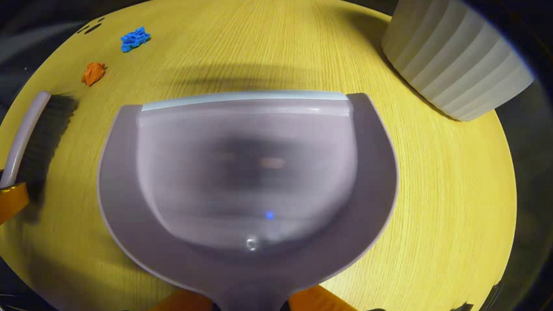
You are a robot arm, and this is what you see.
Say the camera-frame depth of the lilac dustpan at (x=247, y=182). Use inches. Estimated at 5.7in.
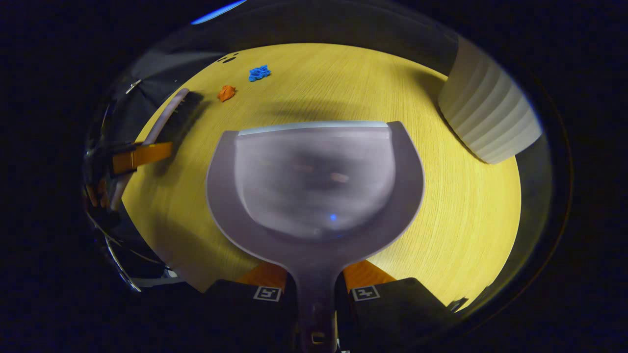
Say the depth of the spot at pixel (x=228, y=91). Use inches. Estimated at 8.7in.
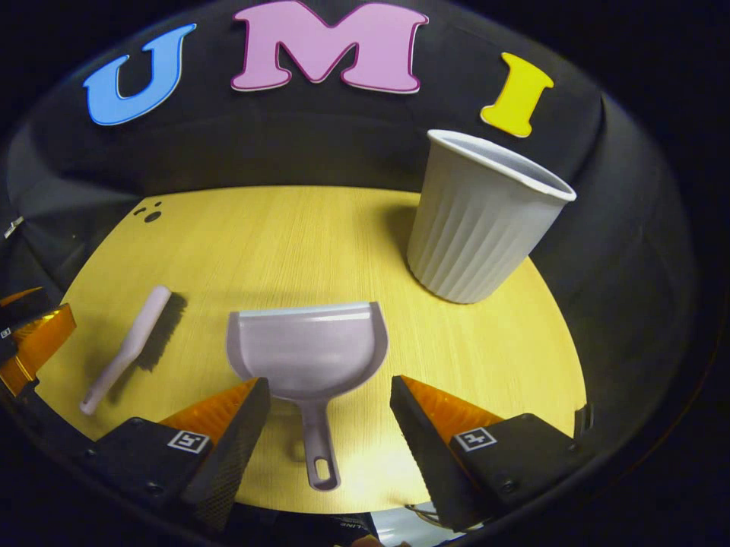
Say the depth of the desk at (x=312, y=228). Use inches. Estimated at 19.0in.
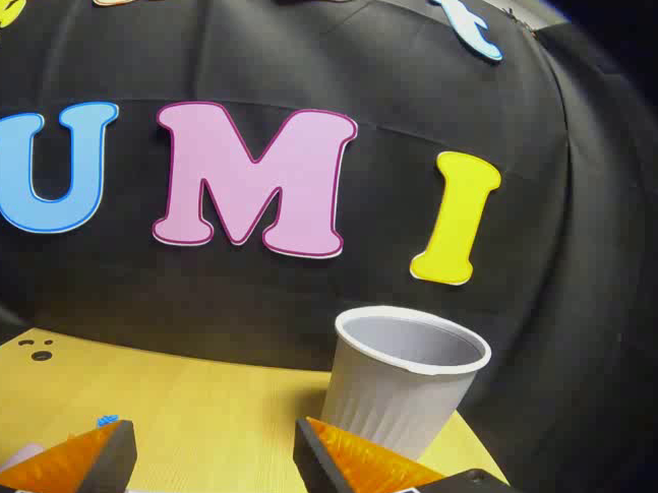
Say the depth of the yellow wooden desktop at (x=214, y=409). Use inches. Estimated at 19.7in.
